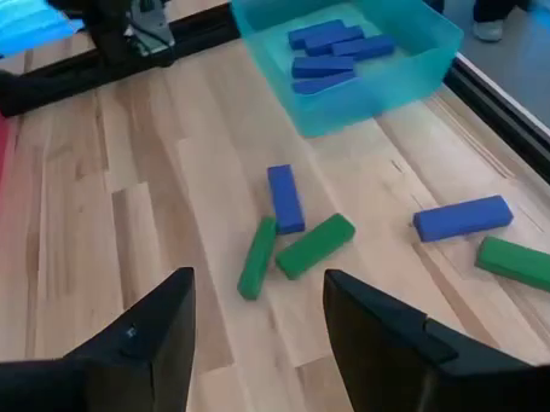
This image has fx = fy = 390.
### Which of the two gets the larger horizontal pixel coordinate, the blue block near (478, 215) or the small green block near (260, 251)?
the blue block

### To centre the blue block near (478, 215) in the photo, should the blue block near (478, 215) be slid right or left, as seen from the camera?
left

